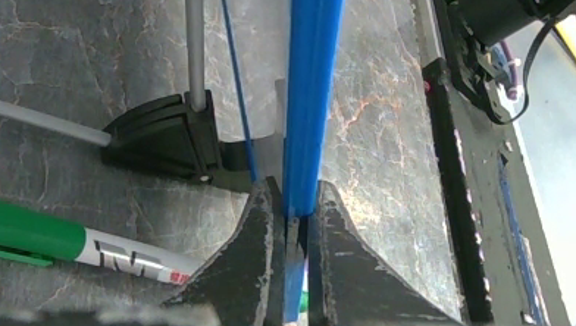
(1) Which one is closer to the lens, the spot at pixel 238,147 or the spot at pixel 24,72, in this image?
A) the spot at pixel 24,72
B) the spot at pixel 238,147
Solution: A)
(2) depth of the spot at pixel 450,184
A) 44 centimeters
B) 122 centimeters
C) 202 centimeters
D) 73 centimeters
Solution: A)
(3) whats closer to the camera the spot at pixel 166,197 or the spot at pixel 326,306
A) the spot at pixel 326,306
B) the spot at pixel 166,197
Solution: A)
